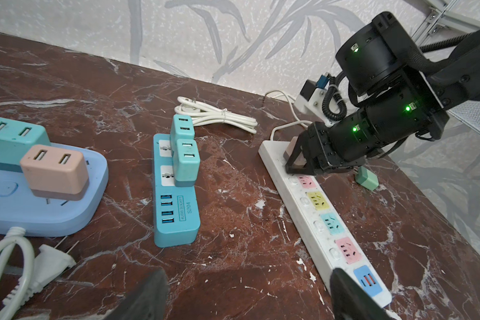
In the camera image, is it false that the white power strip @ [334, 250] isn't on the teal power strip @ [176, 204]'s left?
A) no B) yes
A) no
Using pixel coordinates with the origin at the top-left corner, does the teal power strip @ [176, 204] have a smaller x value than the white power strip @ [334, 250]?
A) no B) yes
B) yes
